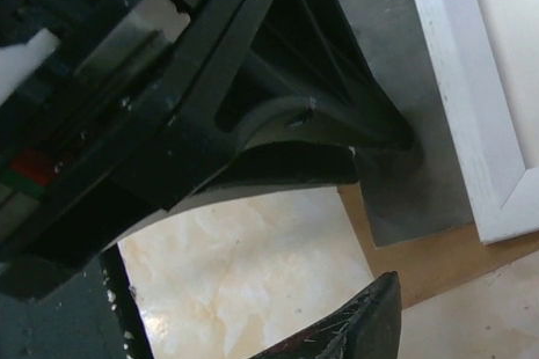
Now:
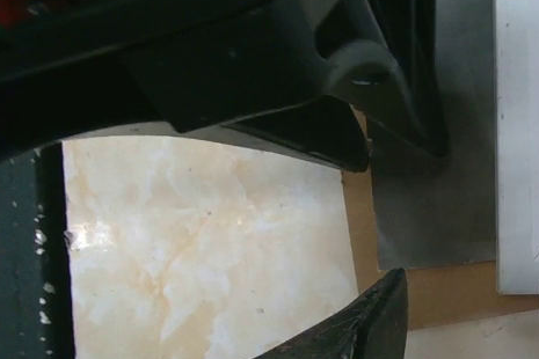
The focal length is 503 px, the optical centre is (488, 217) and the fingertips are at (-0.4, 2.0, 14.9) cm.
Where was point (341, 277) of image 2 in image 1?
[356, 266]
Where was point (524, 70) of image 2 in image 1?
[453, 54]
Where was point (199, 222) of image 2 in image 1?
[231, 252]
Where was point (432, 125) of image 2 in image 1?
[388, 127]
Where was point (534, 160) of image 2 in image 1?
[483, 127]
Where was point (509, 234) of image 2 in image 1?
[477, 195]
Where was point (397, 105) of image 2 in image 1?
[340, 126]
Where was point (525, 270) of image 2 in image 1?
[497, 219]
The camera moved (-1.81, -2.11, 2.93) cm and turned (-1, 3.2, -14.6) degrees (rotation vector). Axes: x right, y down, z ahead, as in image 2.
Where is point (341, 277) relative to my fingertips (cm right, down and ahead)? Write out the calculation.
Match in image 1: (356, 266)
Lens distortion: small
Corrected for the turn = (356, 266) rotated by (1, -3.2, 14.6) degrees = (319, 219)
Parallax in y = 219 - 277 = -58 px
Pixels from centre = 219 - 217 = 2 px
Depth = (focal length × move down - pixels from centre × move ahead) / parallax = (503 × (-2.11) - 2 × 2.93) / (-58) = (-1061.33 - 5.86) / (-58) = -1067.19 / (-58) = 18.4 cm
Right of the camera = (x - centre x) × depth / focal length = (341 - 488) × 18.4 / 503 = -5.4 cm
Down from the camera = (y - centre y) × depth / focal length = (277 - 217) × 18.4 / 503 = 2.2 cm
From the fingertips = (right, down, depth) - fingertips = (-5.4, 2.2, 18.4) - (-0.4, 2.0, 14.9) = (-5.0, 0.2, 3.5) cm
Between the fingers? no
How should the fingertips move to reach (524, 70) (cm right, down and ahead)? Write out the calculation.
Match in image 1: (453, 54)
Lens distortion: small
Corrected for the turn = (453, 54) rotated by (1, -3.2, 14.6) degrees = (468, 37)
Parallax in x = 468 - 524 = -56 px
Pixels from centre = 468 - 488 = -20 px
Depth = (focal length × move right - pixels from centre × move ahead) / parallax = (503 × (-1.81) - (-20) × 2.93) / (-56) = (-910.43 - (-58.6)) / (-56) = -851.83 / (-56) = 15.2 cm
Right of the camera = (x - centre x) × depth / focal length = (524 - 488) × 15.2 / 503 = 1.1 cm
Down from the camera = (y - centre y) × depth / focal length = (70 - 217) × 15.2 / 503 = -4.4 cm
From the fingertips = (right, down, depth) - fingertips = (1.1, -4.4, 15.2) - (-0.4, 2.0, 14.9) = (1.5, -6.4, 0.3) cm
Between the fingers? no
